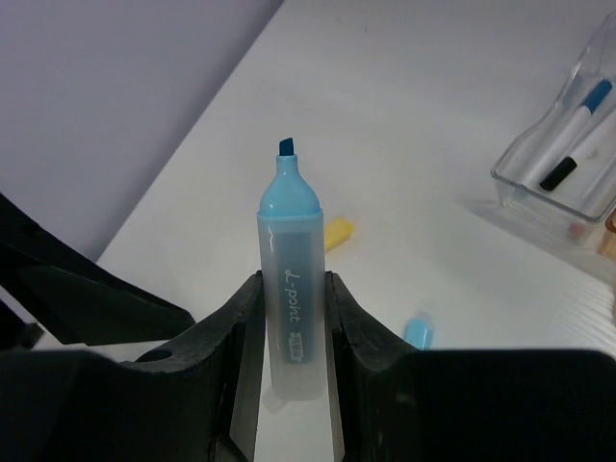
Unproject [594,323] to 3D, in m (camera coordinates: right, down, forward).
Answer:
(0.213, 0.067, 0.281)

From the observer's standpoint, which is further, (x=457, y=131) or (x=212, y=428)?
(x=457, y=131)

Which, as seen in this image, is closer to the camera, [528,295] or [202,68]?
[528,295]

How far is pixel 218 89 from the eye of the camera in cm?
61.4

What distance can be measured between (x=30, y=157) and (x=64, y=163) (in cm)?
3.9

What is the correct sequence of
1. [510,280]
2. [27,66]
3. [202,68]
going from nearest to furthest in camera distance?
[510,280], [27,66], [202,68]

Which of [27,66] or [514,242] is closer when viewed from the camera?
[514,242]

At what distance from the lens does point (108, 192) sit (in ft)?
1.878

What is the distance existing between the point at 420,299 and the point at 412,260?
0.038 metres

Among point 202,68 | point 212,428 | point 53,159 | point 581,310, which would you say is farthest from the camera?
point 202,68

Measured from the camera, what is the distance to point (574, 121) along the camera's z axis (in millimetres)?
324

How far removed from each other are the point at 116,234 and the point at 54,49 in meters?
0.260

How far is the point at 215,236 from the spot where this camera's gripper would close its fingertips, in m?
0.359

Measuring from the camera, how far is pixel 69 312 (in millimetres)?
171

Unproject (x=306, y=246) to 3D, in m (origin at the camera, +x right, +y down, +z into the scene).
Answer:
(-0.001, 0.005, 0.133)

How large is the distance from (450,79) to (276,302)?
370 millimetres

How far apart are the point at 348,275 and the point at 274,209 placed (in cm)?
26.6

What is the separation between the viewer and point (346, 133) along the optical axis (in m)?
0.448

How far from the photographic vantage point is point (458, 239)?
348 mm

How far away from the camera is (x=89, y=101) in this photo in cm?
49.7

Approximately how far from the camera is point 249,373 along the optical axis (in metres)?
0.100

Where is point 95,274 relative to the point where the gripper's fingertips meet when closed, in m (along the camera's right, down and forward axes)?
(-0.089, -0.001, 0.017)

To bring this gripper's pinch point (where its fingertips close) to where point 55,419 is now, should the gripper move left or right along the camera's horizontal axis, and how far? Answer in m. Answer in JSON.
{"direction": "left", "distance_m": 0.016}

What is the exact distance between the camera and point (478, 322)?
1.041ft

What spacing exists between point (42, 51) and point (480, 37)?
499 millimetres

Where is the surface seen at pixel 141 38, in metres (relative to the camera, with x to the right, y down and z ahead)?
(-0.225, -0.260, 0.502)

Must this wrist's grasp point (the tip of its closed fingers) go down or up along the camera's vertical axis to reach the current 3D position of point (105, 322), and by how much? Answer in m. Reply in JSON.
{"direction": "down", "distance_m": 0.022}
